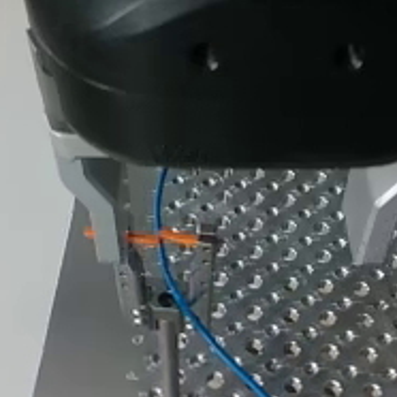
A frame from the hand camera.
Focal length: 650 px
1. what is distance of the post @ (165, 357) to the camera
0.26 meters
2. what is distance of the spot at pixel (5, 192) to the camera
0.42 meters
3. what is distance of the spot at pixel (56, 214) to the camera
0.41 meters
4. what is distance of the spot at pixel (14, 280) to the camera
0.38 meters
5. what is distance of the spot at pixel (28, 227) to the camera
0.41 meters
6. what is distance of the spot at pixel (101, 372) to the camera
0.34 meters
